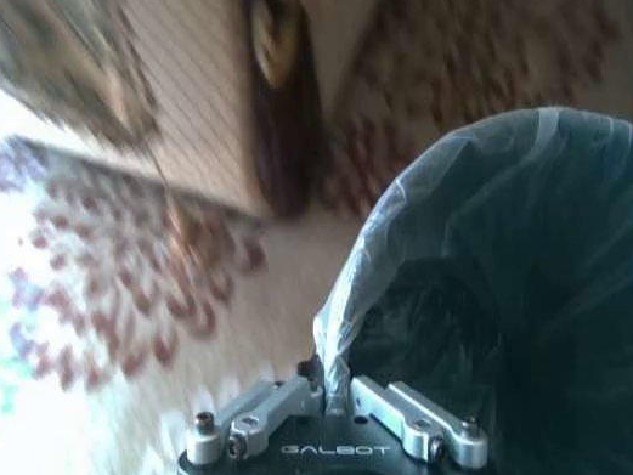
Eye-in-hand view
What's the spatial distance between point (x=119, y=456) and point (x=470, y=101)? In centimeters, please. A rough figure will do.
Roughly 77 centimeters
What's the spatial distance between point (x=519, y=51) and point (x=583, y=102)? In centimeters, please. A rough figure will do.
Roughly 15 centimeters
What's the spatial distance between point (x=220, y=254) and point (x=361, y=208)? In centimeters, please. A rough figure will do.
Roughly 26 centimeters
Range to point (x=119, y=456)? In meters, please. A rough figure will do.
Roughly 0.54 meters
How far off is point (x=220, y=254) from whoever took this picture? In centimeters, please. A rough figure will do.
Roughly 70 centimeters
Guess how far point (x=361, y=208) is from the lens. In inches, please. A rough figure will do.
Roughly 27 inches
